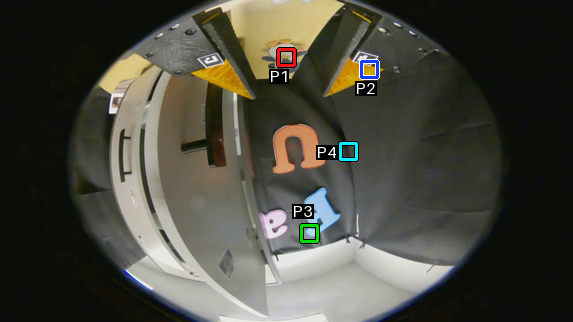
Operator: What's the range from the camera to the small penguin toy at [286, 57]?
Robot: Around 43.3 cm
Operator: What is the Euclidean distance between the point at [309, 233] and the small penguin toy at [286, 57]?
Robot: Around 113.7 cm
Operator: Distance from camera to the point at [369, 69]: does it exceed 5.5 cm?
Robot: Yes
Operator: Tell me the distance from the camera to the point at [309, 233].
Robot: Around 85.7 cm
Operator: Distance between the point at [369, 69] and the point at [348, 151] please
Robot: Around 88.3 cm
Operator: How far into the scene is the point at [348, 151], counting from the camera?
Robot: Around 88.3 cm
